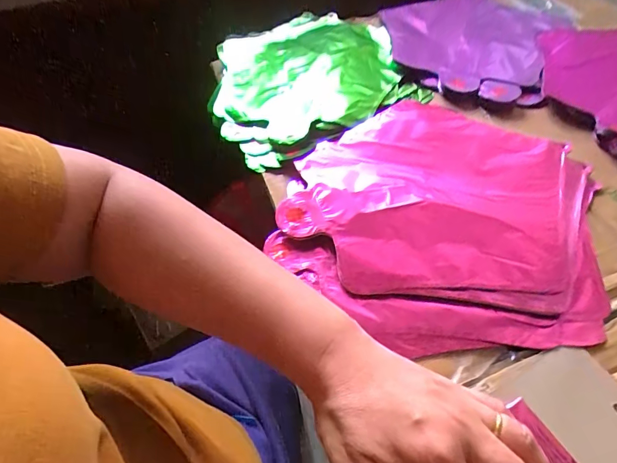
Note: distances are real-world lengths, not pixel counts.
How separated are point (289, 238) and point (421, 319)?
124mm

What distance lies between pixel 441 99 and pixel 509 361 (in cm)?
31.0

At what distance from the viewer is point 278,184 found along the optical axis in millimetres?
387

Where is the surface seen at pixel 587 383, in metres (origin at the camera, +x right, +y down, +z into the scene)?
(0.184, 0.100, 0.261)

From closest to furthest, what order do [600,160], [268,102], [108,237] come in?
[108,237] → [600,160] → [268,102]

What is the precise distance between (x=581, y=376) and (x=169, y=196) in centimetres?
30.3

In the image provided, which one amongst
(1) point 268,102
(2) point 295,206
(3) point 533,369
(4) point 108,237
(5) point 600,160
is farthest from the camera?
(1) point 268,102

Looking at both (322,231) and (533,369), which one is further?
(322,231)

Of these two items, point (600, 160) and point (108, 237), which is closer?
point (108, 237)

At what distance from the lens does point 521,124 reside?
427mm

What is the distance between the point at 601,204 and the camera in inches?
13.95

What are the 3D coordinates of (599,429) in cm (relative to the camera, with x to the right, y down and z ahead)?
(17.9, 12.2, 24.4)

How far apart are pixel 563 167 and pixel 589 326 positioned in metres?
0.157

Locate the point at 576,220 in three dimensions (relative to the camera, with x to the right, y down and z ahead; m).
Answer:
(0.226, -0.010, 0.334)

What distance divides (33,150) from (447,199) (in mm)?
305

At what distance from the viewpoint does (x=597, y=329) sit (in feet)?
0.922

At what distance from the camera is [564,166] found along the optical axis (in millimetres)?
369

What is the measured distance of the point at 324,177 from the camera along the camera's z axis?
36.5 centimetres

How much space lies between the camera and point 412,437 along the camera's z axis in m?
0.200

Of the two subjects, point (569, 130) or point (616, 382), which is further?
point (569, 130)

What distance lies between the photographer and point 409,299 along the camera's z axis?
0.301 meters

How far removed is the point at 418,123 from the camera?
1.403 ft

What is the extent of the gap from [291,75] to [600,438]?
45.8 centimetres
